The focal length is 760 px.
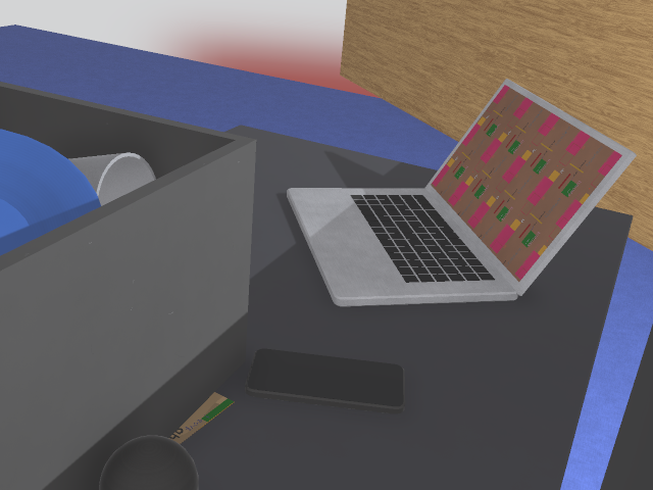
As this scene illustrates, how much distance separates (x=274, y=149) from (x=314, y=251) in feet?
1.353

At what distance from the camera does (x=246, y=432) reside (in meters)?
0.631

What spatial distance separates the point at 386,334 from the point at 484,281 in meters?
0.168

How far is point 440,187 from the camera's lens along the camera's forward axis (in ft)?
3.673

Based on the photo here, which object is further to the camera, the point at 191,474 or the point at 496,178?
the point at 496,178

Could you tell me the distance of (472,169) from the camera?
1.068 meters

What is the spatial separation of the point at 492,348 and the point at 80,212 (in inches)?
17.17

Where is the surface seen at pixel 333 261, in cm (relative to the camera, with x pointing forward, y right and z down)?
(90.3, 0.8, 2.0)

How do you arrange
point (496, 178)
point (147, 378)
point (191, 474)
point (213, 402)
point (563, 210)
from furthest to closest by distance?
1. point (496, 178)
2. point (563, 210)
3. point (213, 402)
4. point (147, 378)
5. point (191, 474)

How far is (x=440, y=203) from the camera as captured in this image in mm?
1100

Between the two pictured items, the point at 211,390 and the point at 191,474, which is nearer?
the point at 191,474

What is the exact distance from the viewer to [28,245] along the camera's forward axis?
1.384 feet

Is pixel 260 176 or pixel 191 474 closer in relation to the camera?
pixel 191 474

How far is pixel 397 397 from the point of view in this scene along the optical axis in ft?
2.227

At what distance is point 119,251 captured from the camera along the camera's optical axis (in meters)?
0.488

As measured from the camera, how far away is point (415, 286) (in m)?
0.865

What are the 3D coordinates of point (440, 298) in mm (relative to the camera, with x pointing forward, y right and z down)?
(854, 128, 60)

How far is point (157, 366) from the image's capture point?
56.9 centimetres

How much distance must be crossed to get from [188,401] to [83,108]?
10.79 inches

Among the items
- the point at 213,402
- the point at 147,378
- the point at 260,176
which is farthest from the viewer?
the point at 260,176

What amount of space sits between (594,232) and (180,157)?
674 millimetres

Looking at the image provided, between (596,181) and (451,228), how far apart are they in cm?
22.7

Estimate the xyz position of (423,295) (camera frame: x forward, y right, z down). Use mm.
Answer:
(849, 109, 56)
